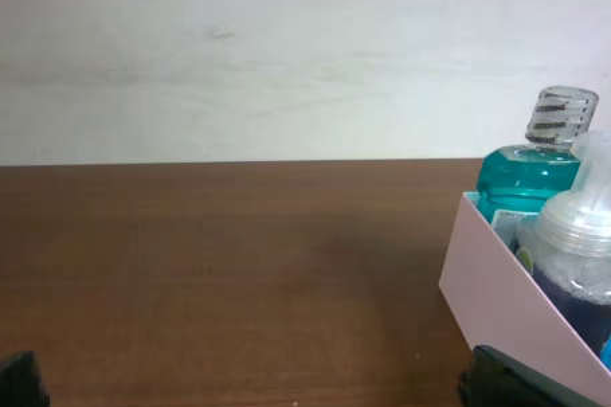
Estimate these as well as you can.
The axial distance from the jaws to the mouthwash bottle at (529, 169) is twenty centimetres.
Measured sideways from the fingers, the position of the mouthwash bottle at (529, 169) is eighteen centimetres right.
